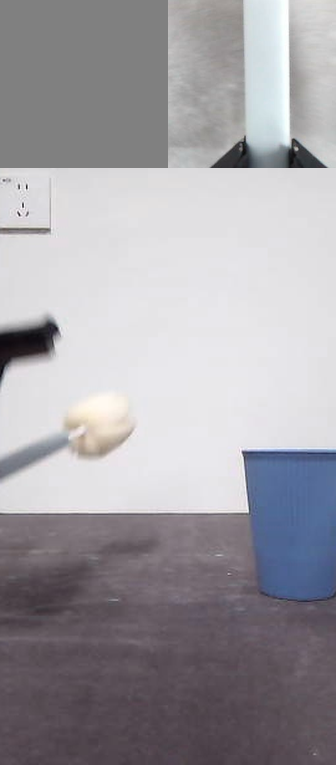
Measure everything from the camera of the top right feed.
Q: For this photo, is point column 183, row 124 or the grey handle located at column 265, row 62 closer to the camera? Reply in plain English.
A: The grey handle located at column 265, row 62, it seems.
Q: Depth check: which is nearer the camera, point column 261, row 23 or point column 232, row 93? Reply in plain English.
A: Point column 261, row 23 is nearer the lens.
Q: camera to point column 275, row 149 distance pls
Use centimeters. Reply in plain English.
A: 11.5 cm, roughly.
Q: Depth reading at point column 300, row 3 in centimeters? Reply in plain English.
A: The camera is 24.0 cm from point column 300, row 3.
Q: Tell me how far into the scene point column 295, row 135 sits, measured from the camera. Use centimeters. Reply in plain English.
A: Looks like 21.6 cm.
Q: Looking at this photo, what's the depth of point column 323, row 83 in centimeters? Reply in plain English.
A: I'd say 22.5 cm.
